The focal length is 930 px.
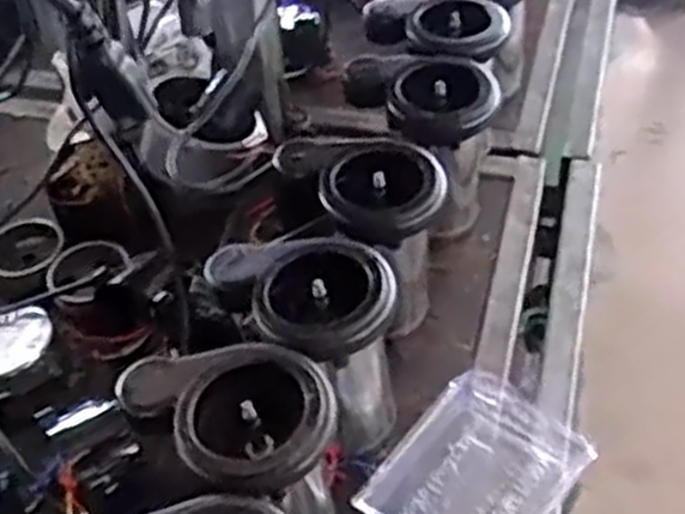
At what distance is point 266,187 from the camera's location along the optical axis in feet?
3.523

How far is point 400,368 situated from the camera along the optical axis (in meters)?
0.960

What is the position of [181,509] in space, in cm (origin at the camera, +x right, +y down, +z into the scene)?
(-11.2, 17.6, 66.5)

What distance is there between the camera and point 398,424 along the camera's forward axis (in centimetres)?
91.2

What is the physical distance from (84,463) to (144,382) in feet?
0.453

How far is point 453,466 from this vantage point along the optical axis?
0.861 meters

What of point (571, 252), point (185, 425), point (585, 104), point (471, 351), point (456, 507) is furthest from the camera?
point (585, 104)

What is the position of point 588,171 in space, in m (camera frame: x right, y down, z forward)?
(0.296, -0.102, 1.109)

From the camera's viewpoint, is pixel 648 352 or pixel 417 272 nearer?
pixel 417 272

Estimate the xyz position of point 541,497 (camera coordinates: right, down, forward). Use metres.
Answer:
(0.174, 0.209, 0.818)

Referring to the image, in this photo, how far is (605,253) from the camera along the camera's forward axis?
6.768 ft

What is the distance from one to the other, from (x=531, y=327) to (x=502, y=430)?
36.6 cm

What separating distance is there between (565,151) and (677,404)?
823 mm

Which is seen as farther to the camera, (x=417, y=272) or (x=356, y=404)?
(x=417, y=272)

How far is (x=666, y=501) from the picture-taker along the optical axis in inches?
68.10

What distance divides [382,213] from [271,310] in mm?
147

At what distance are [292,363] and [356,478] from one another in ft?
0.618

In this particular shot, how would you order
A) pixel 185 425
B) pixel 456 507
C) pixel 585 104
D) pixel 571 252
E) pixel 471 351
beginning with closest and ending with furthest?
pixel 185 425, pixel 456 507, pixel 471 351, pixel 571 252, pixel 585 104

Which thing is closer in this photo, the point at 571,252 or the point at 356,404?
the point at 356,404

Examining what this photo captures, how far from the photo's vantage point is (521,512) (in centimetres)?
81.1

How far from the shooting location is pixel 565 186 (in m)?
1.173

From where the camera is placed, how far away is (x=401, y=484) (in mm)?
833

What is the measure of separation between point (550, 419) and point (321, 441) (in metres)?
0.271
